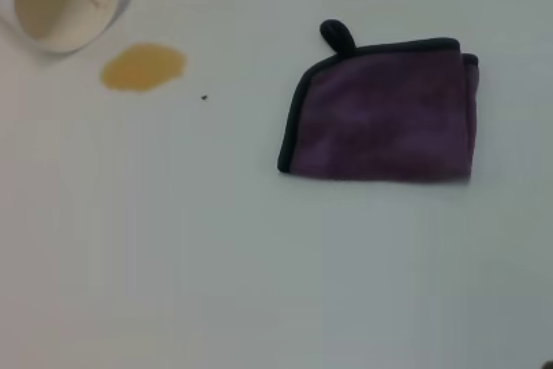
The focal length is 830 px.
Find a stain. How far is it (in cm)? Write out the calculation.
Position in the image: (144, 66)
Opposite edges: (104, 67), (183, 67)
Size in the image = 183 - 104 = 79 px
Actual size: about 5.7 cm
Distance = focal length * actual size / size in the image = 830 * 5.7 / 79 = 59.9 cm
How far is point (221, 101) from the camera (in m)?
0.595
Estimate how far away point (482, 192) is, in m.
0.557
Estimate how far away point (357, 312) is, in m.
0.509
